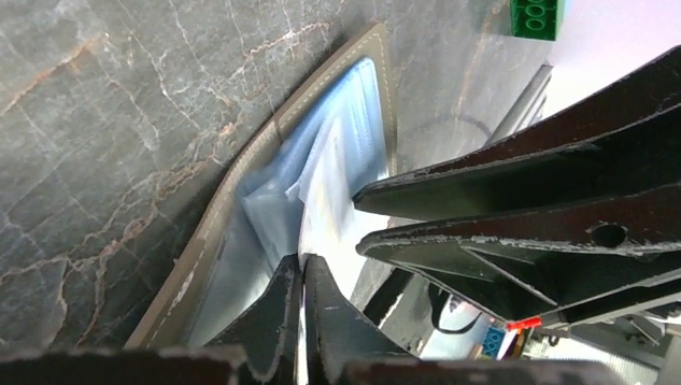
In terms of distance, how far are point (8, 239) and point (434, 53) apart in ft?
0.682

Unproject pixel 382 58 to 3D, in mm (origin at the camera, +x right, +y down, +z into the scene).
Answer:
(16, -51, 183)

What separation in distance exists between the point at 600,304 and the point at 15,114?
7.87 inches

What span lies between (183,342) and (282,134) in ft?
0.220

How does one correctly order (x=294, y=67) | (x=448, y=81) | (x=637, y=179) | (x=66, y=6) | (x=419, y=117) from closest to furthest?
(x=66, y=6), (x=294, y=67), (x=637, y=179), (x=419, y=117), (x=448, y=81)

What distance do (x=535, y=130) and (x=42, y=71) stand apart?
0.510 ft

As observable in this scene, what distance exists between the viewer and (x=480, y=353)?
0.784 meters

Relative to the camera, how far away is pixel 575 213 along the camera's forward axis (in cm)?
15.7

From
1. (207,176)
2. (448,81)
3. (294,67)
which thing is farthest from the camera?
(448,81)

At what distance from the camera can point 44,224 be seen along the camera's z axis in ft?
0.279

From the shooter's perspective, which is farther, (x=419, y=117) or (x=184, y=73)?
(x=419, y=117)

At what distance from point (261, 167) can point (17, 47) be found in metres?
0.073

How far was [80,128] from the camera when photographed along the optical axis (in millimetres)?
87

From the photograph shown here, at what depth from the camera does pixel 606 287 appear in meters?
0.172

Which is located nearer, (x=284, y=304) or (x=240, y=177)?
(x=284, y=304)

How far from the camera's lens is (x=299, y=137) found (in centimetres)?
14.6

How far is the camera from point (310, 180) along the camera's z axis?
0.143m

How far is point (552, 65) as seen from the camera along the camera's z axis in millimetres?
627

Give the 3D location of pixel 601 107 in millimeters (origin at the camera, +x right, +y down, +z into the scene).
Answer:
(90, -30, 169)

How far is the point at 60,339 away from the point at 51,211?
3.0 cm

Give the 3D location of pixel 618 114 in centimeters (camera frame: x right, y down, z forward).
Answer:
(9.4, -2.6, 16.5)

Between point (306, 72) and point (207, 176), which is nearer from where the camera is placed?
point (207, 176)

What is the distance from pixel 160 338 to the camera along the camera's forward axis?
0.382 ft
